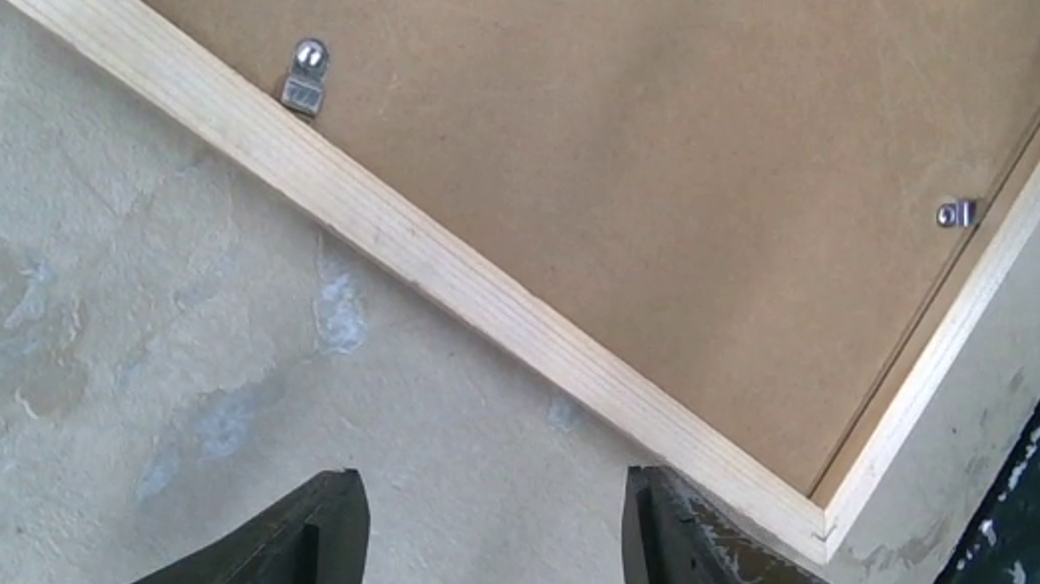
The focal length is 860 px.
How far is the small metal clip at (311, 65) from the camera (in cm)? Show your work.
Physical size: about 1.6 cm
Endpoints: (296, 112), (320, 40)
Size in pixels = sqrt((320 - 296)^2 + (112 - 40)^2) = 76 px
Distance = focal length * physical size / size in pixels = 860 * 1.6 / 76 = 18.1 cm
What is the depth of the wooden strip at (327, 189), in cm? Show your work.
Physical size: about 1.5 cm
Endpoints: (310, 214), (350, 157)
Size in pixels = sqrt((350 - 310)^2 + (214 - 157)^2) = 70 px
Distance = focal length * physical size / size in pixels = 860 * 1.5 / 70 = 18.4 cm
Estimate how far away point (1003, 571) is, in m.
0.334
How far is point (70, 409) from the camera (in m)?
0.184
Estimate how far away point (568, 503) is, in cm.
24.3
